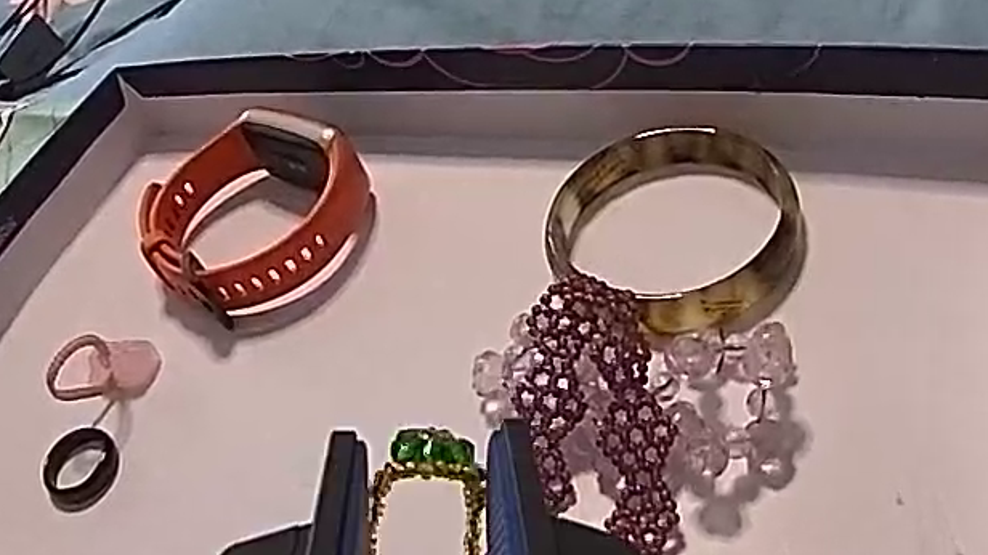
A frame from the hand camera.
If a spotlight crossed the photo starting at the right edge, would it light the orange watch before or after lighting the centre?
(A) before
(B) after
(B) after

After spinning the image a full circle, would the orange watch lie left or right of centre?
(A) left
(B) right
(A) left

